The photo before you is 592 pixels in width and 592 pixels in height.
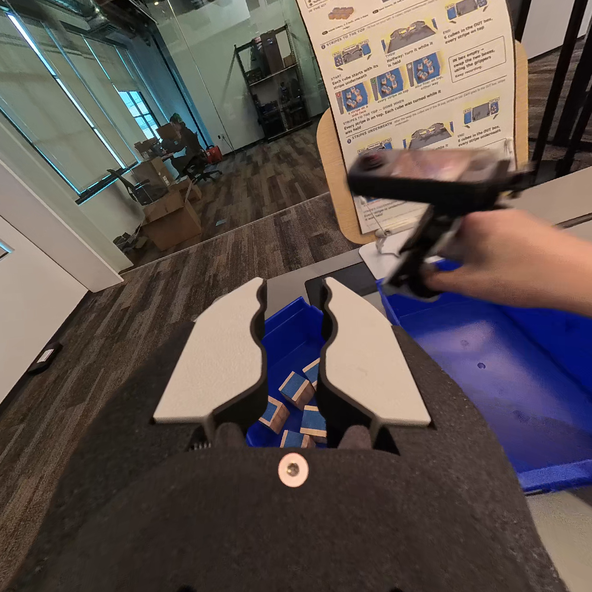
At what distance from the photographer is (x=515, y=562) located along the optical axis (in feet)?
0.14

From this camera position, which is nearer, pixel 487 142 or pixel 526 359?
pixel 526 359

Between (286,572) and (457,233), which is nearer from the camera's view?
(286,572)

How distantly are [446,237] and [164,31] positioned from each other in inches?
295.07

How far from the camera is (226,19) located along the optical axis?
15.550ft

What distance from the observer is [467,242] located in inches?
8.23

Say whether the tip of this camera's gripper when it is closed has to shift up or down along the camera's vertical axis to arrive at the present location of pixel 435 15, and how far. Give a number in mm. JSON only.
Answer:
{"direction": "up", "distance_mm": 419}

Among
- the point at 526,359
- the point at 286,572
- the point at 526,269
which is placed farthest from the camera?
the point at 526,359

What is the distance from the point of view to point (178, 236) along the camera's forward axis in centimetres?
317.1

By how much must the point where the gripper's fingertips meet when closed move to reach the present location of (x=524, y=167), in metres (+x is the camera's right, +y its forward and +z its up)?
(0.402, 0.292, 0.218)

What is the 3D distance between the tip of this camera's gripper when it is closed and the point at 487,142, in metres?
0.49

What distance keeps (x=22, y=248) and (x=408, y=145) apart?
340.5cm

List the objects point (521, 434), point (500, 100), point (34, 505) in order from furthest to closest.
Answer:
point (34, 505) → point (500, 100) → point (521, 434)

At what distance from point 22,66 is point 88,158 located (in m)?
1.08

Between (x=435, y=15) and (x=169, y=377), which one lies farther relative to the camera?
(x=435, y=15)

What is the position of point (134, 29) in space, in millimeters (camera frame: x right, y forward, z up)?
(-3144, 4847, 5202)

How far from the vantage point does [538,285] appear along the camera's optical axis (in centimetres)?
18.0

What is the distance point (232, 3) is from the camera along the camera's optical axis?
4.60 metres

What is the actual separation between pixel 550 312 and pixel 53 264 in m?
3.67

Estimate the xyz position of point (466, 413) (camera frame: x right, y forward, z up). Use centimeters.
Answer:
(4.4, 6.5, -3.1)

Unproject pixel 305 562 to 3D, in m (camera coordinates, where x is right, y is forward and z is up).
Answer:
(0.001, 0.039, -0.041)

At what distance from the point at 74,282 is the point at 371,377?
143.53 inches

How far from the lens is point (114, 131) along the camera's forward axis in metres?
4.52

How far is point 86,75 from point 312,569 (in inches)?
260.91

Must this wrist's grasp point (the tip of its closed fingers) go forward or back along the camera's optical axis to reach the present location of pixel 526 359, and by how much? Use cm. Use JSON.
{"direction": "forward", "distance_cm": 22.2}

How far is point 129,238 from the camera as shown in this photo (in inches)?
138.59

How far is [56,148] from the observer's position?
3.23 metres
